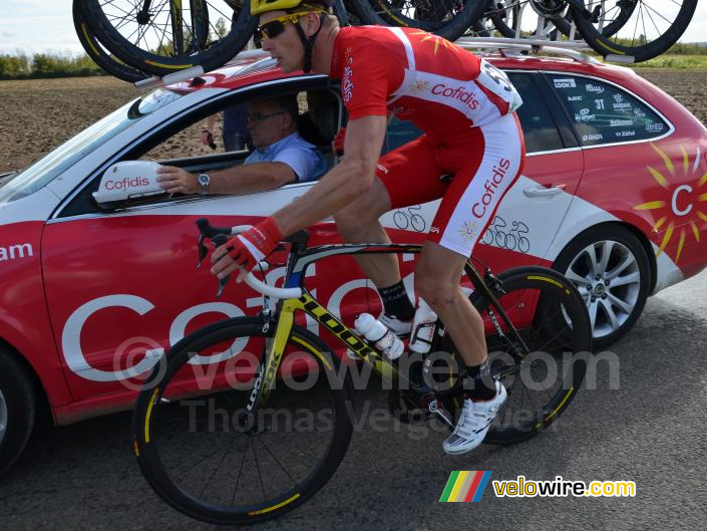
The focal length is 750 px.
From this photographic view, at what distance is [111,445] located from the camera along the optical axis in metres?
3.52

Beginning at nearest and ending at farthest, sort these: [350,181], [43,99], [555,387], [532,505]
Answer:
[350,181] < [532,505] < [555,387] < [43,99]

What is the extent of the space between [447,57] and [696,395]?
7.34ft

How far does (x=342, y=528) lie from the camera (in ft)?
9.37

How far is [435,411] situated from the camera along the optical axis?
3180 mm

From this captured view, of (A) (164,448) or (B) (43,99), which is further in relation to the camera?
(B) (43,99)

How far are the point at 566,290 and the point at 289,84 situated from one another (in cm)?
162

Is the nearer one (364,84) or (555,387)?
(364,84)

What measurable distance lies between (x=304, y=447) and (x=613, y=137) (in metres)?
2.45

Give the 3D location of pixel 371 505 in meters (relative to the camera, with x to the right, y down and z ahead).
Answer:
(0.07, 0.96, 3.00)

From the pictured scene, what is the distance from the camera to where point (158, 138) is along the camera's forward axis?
3405 millimetres

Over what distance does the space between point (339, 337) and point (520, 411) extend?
1.08m

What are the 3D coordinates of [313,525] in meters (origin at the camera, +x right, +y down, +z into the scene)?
(-0.15, 1.00, 2.88)

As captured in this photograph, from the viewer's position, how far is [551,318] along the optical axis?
3581 millimetres

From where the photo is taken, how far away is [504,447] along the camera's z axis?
11.3 feet

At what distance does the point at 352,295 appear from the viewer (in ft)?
11.7

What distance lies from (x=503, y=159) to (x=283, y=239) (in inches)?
38.6

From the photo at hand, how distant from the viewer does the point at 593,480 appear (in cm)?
311

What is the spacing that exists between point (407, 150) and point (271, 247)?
1.06 meters

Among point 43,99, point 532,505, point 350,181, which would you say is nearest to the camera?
point 350,181

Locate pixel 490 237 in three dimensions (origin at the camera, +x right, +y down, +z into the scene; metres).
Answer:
(0.70, -0.14, 3.82)

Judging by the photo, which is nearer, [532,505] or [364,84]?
[364,84]

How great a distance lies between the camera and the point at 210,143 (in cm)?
487
